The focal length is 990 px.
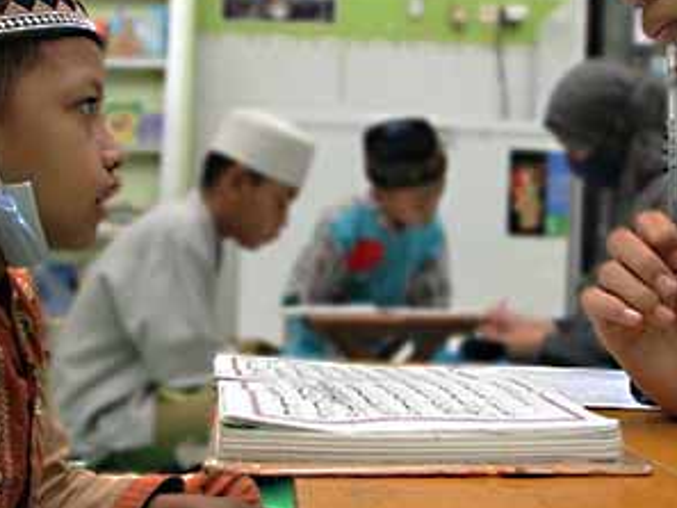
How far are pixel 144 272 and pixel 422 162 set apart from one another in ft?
3.97

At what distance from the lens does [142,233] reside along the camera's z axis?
8.23 ft

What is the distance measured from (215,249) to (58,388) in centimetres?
53

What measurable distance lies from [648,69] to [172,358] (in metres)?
1.86

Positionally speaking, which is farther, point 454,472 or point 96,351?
point 96,351

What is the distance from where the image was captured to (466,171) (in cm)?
410

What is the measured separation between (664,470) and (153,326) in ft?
6.33

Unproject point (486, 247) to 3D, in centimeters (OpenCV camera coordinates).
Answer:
(61, -3, 404)

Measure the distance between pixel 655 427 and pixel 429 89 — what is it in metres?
3.90

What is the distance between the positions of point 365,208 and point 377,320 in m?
1.05

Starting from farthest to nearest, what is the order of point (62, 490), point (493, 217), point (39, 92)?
point (493, 217) > point (62, 490) > point (39, 92)

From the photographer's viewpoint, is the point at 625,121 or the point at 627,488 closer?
the point at 627,488

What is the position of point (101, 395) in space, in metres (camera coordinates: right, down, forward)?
(-0.59, 0.35, 2.45)

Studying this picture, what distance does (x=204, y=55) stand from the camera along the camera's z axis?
14.9 feet

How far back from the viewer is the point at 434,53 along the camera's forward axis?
4551 millimetres

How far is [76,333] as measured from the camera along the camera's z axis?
253 cm

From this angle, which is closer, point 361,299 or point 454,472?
point 454,472

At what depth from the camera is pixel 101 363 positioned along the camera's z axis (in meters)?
2.49

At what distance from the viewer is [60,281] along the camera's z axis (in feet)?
13.4

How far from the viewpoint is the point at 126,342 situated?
2.52 metres

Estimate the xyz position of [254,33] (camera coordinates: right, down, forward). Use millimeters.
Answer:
(-390, -1021, 4555)

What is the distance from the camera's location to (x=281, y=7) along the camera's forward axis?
4544 mm

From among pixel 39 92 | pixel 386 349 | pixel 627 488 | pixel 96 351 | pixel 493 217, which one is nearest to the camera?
pixel 627 488
